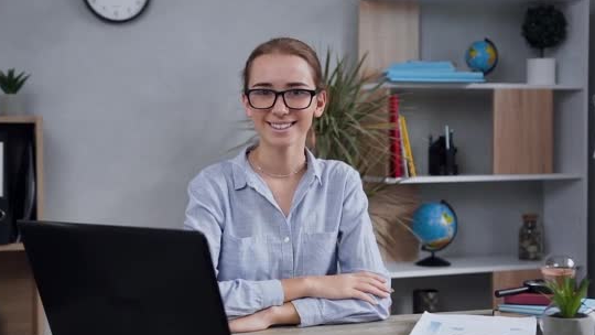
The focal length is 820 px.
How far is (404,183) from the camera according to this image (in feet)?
11.7

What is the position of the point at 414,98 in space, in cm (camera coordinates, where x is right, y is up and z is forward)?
(54, 32, 378)

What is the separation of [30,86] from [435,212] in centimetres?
174

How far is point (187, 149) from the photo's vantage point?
345cm

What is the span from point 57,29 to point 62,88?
24 cm

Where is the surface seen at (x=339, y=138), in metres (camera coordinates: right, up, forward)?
(0.17, 0.12, 3.26)

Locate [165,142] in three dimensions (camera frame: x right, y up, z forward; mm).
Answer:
(-549, 103, 3427)

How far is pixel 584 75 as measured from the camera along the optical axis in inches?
143

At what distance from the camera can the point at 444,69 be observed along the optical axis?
346 cm

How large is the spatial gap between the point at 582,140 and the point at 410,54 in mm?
857

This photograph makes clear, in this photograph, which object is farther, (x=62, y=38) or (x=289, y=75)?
(x=62, y=38)

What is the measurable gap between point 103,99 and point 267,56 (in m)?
1.49

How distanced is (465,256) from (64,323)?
2.91 meters

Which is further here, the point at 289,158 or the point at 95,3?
the point at 95,3

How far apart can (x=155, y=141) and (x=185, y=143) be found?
0.12m

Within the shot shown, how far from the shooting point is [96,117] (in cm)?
332

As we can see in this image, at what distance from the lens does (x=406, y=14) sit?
3.70 meters

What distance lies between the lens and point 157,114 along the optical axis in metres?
3.41

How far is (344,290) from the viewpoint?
1830 mm

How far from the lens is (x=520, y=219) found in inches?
157

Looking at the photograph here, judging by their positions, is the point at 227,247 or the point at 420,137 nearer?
the point at 227,247
